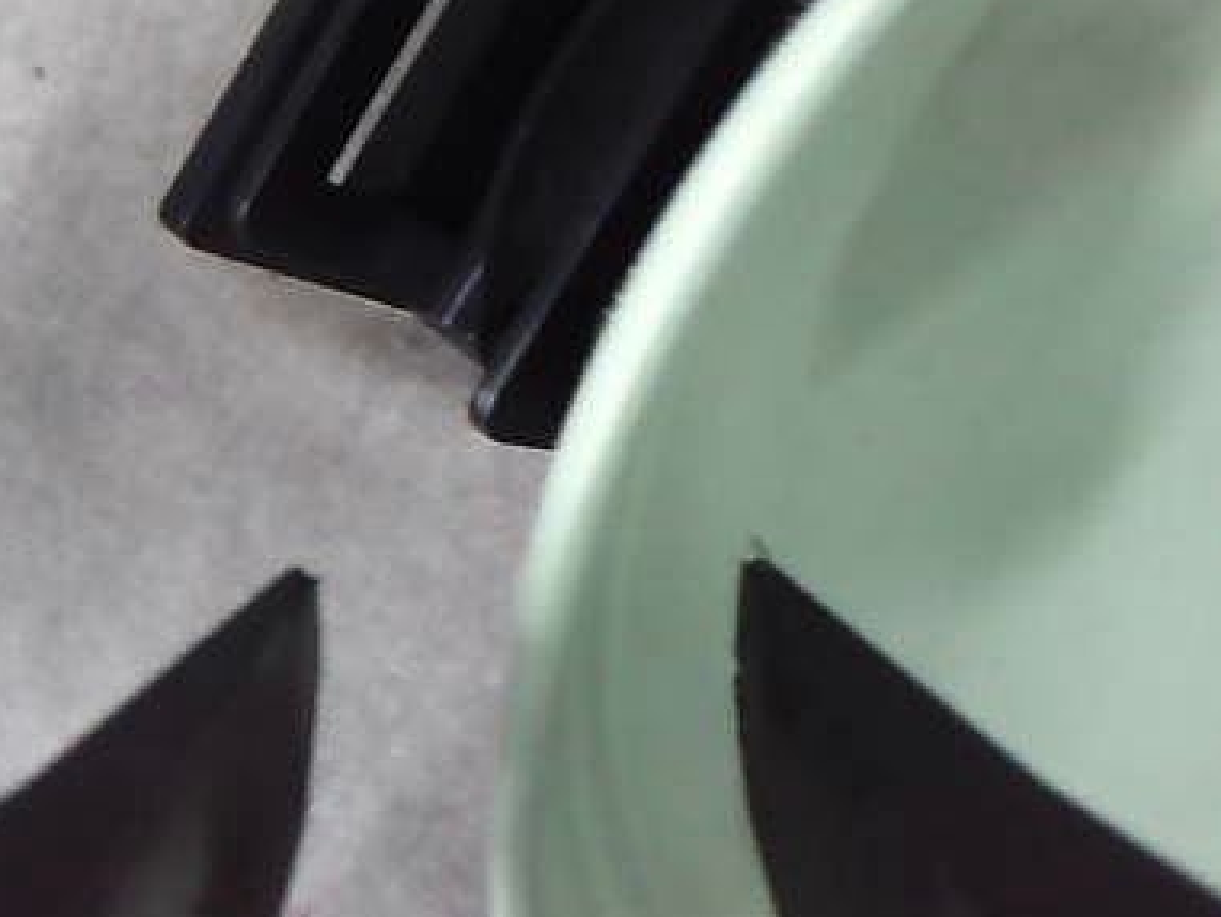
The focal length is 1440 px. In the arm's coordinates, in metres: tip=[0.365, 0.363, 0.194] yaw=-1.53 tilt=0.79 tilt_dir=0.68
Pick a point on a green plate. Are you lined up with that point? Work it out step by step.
Green plate: at (1075, 306)
Going straight down, the gripper lands at: (973, 626)
Error right in the picture ≈ 0.037 m
Error up in the picture ≈ 0.034 m
Picture right, in the arm's axes = (cos(yaw), sin(yaw)) = (cos(-1.53), sin(-1.53)) = (0.041, -0.999)
Picture up, in the arm's axes = (-sin(yaw), cos(yaw)) = (0.999, 0.041)
Move = error right × picture right + error up × picture up = 0.037 × (0.041, -0.999) + 0.034 × (0.999, 0.041) = (0.035, -0.036) m
Goal = tip + move = (0.365, 0.363) + (0.035, -0.036) = (0.400, 0.327) m
Length of the move = √(0.035² + (-0.036)²) = 0.050 m
Lined up (within 0.02 m)? 0.050 ≥ 0.02, so no
